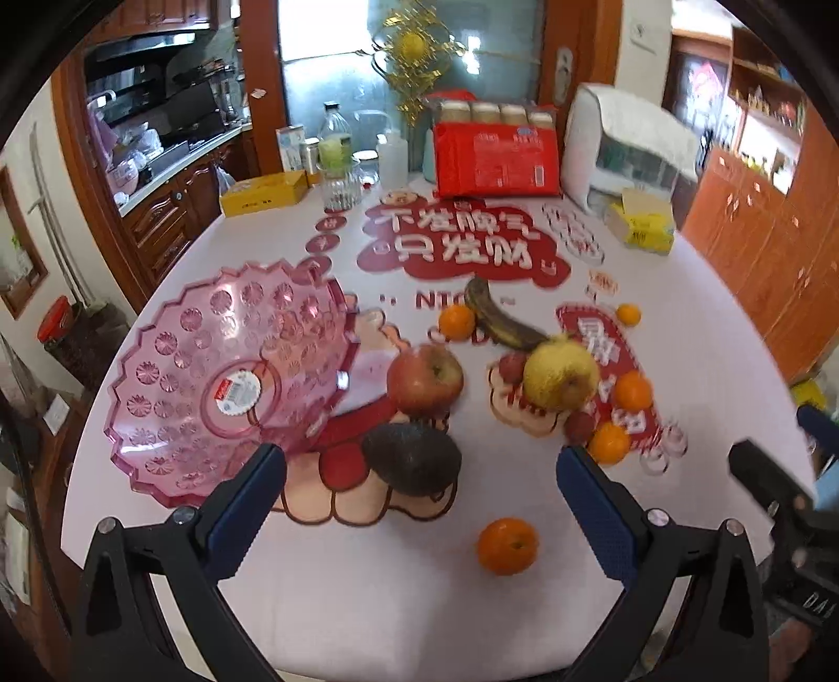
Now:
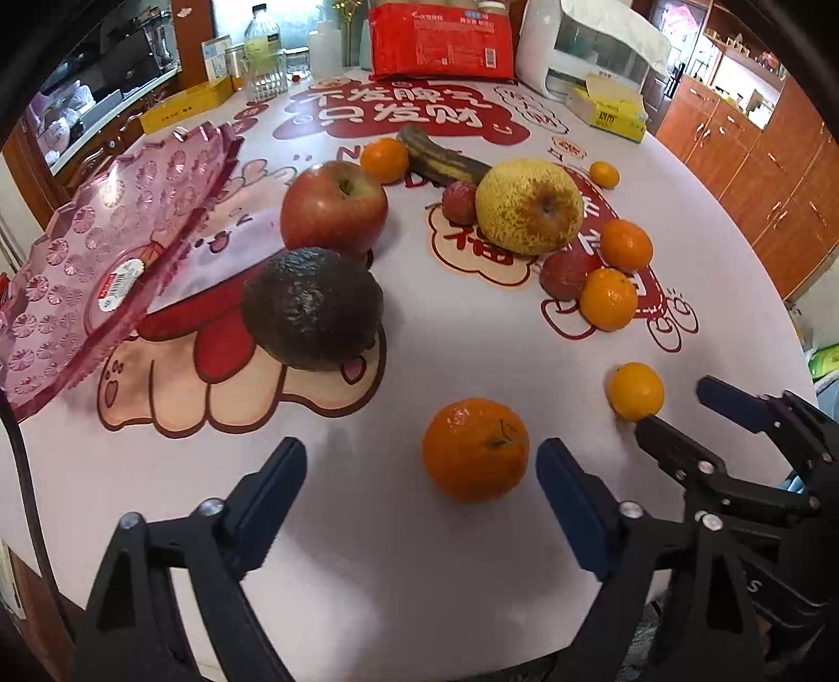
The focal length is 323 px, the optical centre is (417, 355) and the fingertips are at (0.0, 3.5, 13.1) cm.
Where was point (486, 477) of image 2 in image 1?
[511, 563]
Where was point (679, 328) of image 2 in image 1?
[669, 452]
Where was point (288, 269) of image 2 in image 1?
[403, 438]
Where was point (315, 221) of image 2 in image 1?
[415, 398]
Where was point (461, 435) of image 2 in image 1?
[500, 539]
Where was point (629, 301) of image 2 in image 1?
[622, 448]
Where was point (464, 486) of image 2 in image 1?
[498, 566]
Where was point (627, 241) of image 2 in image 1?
[632, 395]
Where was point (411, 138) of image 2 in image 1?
[477, 301]
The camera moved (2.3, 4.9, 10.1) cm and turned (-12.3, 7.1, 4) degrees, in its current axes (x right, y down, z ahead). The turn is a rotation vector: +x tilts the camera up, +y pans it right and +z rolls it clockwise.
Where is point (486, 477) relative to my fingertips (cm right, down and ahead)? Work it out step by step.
In image 1: (511, 563)
Lens distortion: too large to triangulate
Depth by eye ≈ 11.6 cm
Right of the camera ≈ 2.6 cm
Down from the camera ≈ 4.7 cm
From the fingertips = (right, down, depth) − fingertips = (2.6, 4.7, 11.6) − (0.0, 3.5, 13.1) = (2.6, 1.2, -1.5) cm
Would the fingertips close on that exact spot? maybe
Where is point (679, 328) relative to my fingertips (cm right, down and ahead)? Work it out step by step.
In image 1: (669, 452)
Lens distortion: too large to triangulate
Depth by eye ≈ 20.2 cm
Right of the camera ≈ 21.7 cm
Down from the camera ≈ -2.3 cm
From the fingertips = (right, down, depth) − fingertips = (21.7, -2.3, 20.2) − (0.0, 3.5, 13.1) = (21.7, -5.8, 7.1) cm
Would the fingertips close on that exact spot? no
